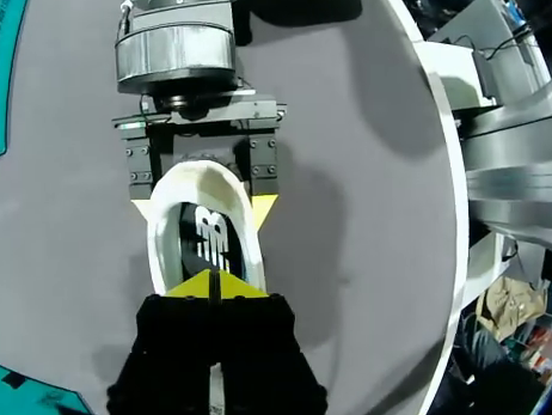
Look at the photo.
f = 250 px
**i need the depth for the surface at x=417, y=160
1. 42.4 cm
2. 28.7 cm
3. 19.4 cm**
2

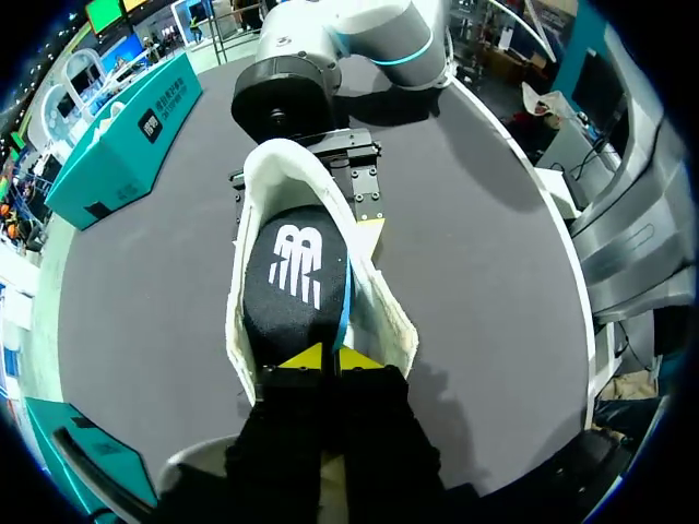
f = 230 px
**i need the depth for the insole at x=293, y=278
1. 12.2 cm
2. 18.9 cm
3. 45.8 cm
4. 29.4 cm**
1

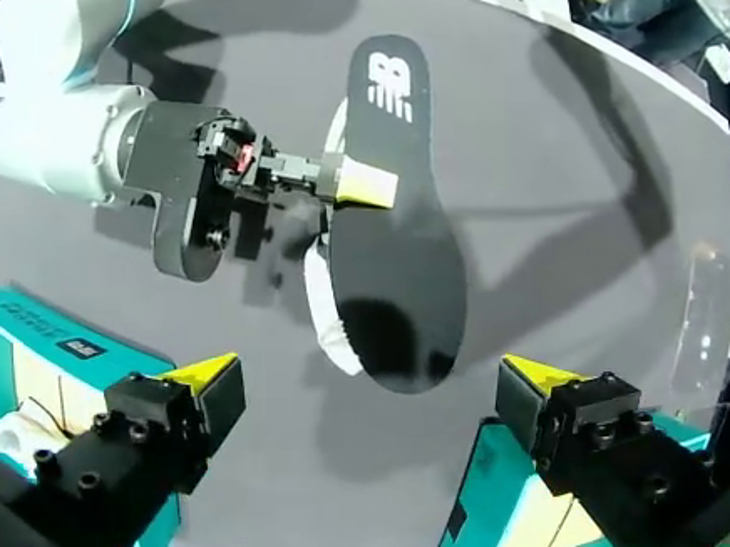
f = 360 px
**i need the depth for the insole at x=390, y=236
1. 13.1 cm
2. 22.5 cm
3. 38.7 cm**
2

